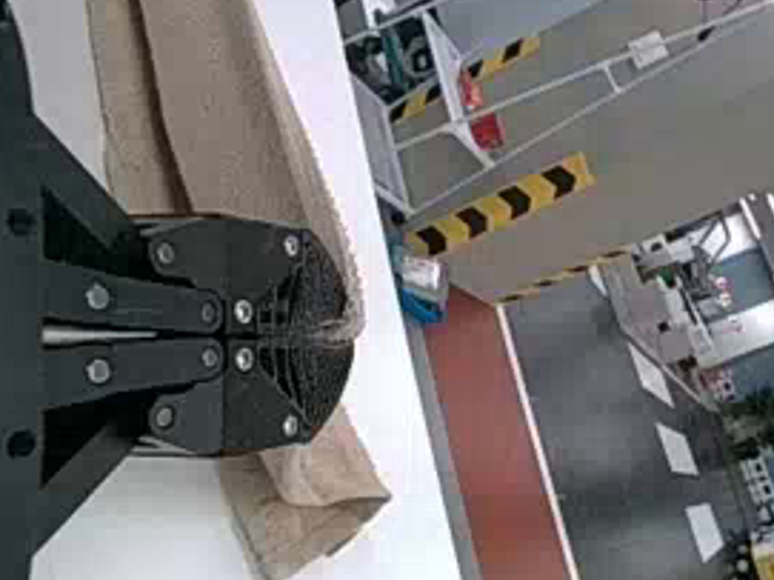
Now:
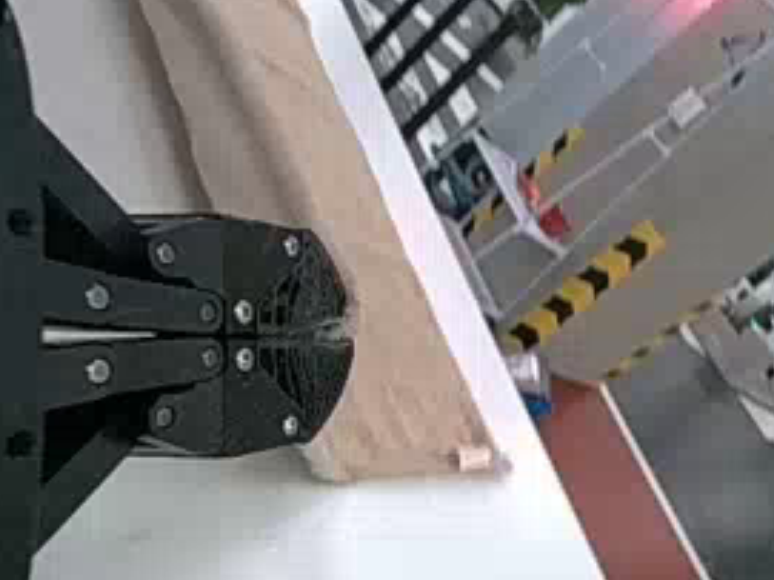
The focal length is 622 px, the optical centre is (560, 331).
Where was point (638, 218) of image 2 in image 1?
[573, 150]
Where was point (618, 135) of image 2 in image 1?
[574, 58]
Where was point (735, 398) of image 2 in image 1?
[624, 344]
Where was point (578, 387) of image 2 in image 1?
[476, 302]
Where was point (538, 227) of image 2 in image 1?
[470, 132]
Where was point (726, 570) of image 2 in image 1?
[576, 501]
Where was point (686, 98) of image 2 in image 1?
[650, 41]
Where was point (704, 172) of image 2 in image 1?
[648, 122]
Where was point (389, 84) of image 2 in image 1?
out of view
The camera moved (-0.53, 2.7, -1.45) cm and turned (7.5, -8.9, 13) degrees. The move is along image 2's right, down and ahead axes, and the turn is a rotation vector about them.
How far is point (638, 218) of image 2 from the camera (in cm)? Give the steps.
Same point in image 1: (573, 150)
Lens distortion: small
Without the rotation = (573, 150) rotated by (-7.5, 8.9, -13) degrees = (637, 224)
Shift in y = 224 - 218 = 6 px, too small to triangulate
Estimated depth: about 237.9 cm
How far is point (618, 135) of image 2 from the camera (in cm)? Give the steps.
Same point in image 1: (574, 58)
Lens distortion: small
Without the rotation = (574, 58) rotated by (-7.5, 8.9, -13) degrees = (617, 141)
Shift in y = 141 - 135 = 6 px, too small to triangulate
Estimated depth: about 253.8 cm
